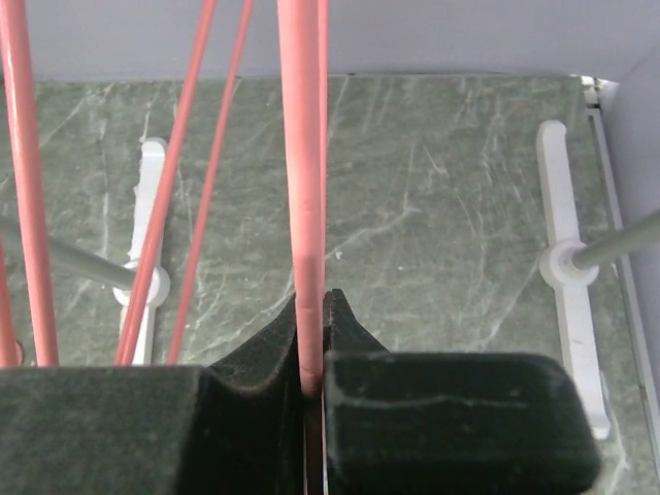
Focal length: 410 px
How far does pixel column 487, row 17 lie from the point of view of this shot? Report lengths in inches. 18.6
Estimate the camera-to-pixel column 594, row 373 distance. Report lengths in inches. 17.4
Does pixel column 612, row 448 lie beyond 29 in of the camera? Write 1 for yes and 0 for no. 0
